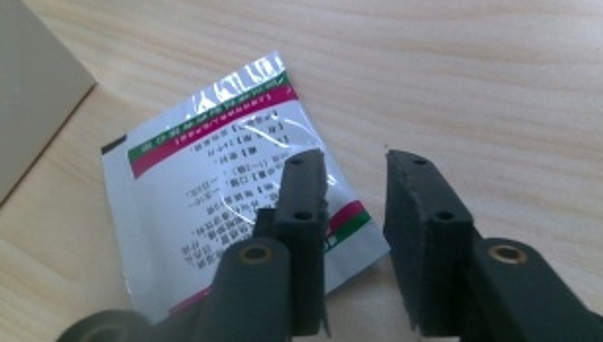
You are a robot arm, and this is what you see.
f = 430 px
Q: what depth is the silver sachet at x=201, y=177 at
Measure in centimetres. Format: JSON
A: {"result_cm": 13.3}
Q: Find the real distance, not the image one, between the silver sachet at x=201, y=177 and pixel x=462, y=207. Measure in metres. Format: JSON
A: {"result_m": 0.083}
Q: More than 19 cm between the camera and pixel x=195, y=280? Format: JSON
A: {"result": false}
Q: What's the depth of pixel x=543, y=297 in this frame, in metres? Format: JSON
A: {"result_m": 0.058}
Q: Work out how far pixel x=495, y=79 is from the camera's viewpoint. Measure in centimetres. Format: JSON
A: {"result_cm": 13.4}
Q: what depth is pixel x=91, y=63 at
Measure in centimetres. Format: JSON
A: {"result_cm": 17.2}
